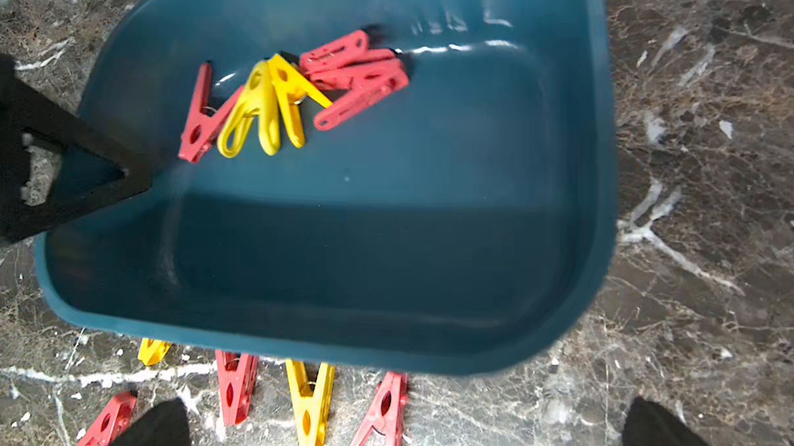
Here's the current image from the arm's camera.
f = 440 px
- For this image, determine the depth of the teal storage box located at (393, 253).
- ~236 mm
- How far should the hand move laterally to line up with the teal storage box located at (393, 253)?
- left 7 mm
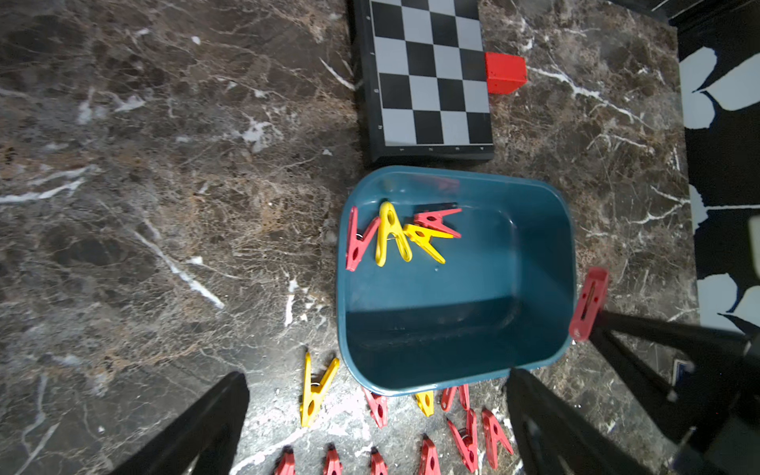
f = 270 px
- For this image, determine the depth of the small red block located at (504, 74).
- ~302 mm
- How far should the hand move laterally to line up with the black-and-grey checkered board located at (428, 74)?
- right 55 mm
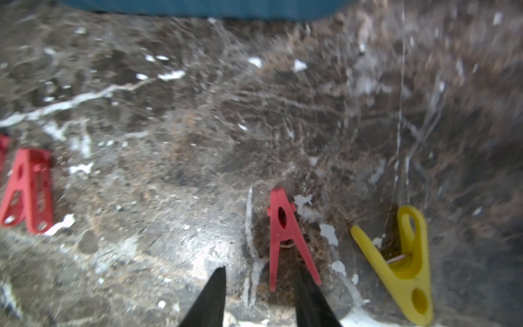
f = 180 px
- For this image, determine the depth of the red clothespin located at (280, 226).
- ~105 mm
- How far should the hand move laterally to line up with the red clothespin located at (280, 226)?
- right 12 mm
